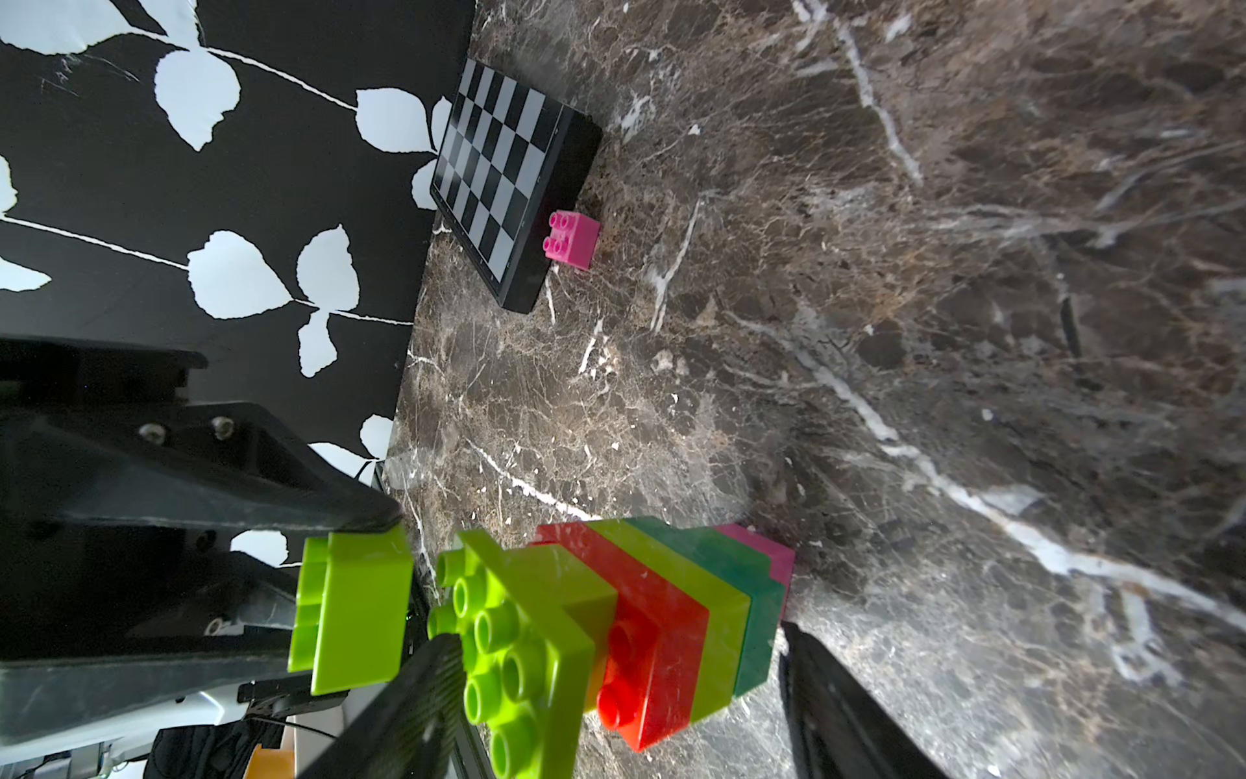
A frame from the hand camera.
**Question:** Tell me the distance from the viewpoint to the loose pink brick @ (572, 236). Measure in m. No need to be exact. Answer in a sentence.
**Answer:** The loose pink brick @ (572, 236) appears at a camera distance of 0.30 m.

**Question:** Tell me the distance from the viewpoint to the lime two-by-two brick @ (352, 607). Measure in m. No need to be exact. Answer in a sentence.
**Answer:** The lime two-by-two brick @ (352, 607) appears at a camera distance of 0.11 m.

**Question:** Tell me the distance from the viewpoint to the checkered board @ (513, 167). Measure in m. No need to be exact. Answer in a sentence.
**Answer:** The checkered board @ (513, 167) appears at a camera distance of 0.35 m.

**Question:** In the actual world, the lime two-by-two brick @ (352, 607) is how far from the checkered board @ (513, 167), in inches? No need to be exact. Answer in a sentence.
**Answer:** In the real scene, the lime two-by-two brick @ (352, 607) and the checkered board @ (513, 167) are separated by 13 in, point to point.

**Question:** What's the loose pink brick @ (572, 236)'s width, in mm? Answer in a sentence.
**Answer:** The breadth of the loose pink brick @ (572, 236) is about 36 mm.

